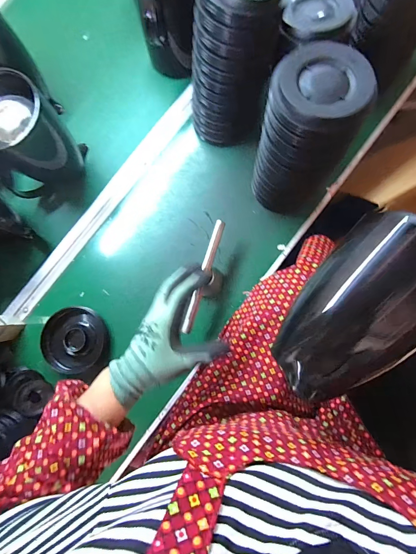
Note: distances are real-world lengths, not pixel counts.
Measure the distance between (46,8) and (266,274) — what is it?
0.764 metres

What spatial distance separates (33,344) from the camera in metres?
0.553

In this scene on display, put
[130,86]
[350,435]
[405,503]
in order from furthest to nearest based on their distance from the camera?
1. [130,86]
2. [350,435]
3. [405,503]

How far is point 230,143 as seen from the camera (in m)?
0.592

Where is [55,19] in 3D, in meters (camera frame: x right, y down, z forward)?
(-0.343, -0.578, 0.648)

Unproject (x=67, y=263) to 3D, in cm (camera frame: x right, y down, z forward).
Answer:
(-28.2, -2.8, 58.0)

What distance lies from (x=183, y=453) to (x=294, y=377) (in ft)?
0.453

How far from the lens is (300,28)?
448 mm

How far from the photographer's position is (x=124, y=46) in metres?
0.671

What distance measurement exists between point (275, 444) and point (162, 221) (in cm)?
44.0

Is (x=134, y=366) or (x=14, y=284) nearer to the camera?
(x=134, y=366)

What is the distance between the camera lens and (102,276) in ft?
1.875

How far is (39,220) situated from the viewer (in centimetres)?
60.0

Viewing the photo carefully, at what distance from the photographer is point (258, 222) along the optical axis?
1.860 ft

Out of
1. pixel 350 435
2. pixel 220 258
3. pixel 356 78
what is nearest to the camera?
pixel 356 78

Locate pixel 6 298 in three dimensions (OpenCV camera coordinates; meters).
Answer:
(-0.420, 0.045, 0.601)

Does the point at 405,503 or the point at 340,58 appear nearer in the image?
the point at 405,503

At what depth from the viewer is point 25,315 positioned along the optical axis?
57.8 centimetres

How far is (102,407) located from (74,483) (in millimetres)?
79

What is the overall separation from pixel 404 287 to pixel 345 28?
0.426m

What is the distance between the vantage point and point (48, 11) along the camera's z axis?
0.645m

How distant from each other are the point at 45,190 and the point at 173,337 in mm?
452

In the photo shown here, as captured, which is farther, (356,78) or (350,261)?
(356,78)
